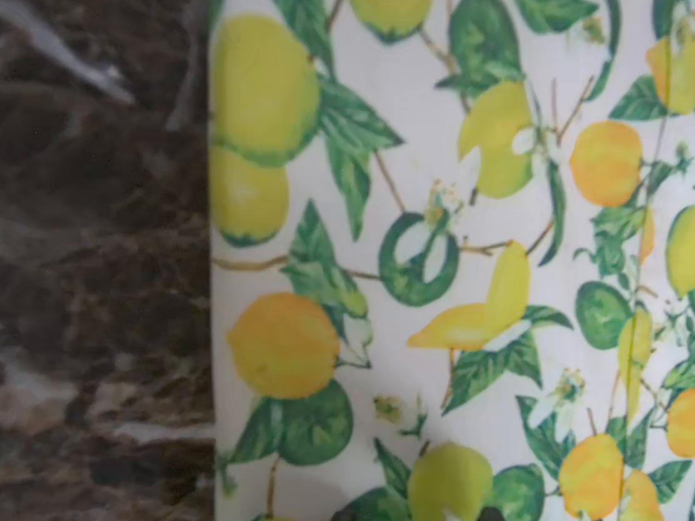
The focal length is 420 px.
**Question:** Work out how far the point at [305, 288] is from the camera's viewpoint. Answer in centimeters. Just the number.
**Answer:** 9.0

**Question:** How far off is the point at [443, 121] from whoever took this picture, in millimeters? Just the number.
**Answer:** 94

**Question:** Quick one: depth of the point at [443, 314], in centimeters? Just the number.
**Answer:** 9.5

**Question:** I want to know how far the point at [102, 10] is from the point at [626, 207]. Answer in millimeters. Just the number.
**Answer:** 123

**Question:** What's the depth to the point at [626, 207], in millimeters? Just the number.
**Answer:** 103

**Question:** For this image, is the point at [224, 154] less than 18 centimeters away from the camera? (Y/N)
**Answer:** Y

